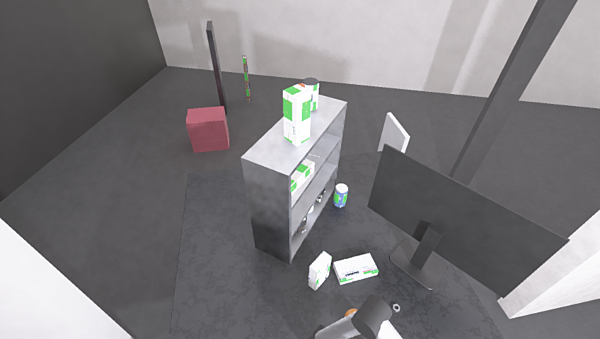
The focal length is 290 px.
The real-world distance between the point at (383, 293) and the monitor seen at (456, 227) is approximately 41.1 centimeters.
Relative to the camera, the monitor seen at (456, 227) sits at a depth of 108.1 centimeters.
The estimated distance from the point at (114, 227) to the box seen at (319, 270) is 179.5 centimeters.
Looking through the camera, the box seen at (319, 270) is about 113.5 centimeters away.
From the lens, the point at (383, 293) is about 123.1 centimeters away.
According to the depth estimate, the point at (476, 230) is 102.6 centimeters from the camera.
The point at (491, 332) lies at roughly 112.5 centimeters from the camera.
